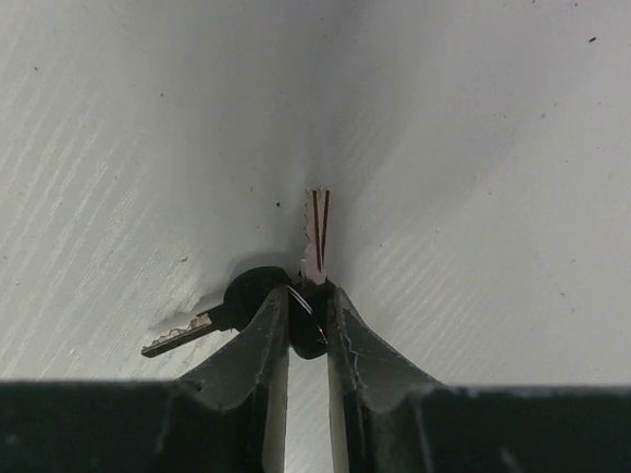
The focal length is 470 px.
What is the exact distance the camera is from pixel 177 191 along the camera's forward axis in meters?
0.147

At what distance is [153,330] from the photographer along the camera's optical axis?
0.161 m

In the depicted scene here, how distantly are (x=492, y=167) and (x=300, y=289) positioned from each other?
0.076 meters

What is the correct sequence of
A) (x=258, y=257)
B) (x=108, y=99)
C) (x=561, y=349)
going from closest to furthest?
1. (x=108, y=99)
2. (x=258, y=257)
3. (x=561, y=349)

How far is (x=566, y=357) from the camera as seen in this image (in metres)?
0.186

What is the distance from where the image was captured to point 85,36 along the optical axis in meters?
0.131

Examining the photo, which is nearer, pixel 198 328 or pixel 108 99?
pixel 108 99

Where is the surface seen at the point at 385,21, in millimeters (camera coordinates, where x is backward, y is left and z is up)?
(-139, -21, 63)

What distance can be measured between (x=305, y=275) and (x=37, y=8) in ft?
0.357

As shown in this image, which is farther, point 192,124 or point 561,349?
point 561,349

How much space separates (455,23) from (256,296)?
0.106 meters

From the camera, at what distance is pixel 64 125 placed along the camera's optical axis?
137mm

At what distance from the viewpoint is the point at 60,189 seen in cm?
14.3

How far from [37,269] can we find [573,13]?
186 millimetres

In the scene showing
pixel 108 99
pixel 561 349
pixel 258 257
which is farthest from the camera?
pixel 561 349

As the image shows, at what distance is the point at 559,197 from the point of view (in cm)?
16.3

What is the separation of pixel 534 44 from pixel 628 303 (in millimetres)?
107

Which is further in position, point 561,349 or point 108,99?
point 561,349

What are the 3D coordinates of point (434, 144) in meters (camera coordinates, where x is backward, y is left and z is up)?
(-0.152, -0.038, 0.030)

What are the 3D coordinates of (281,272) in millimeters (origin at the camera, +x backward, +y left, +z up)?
(-158, 12, -12)

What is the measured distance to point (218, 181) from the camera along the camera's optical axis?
0.148m

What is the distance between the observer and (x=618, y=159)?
16.2cm

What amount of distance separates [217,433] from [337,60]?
12.0cm
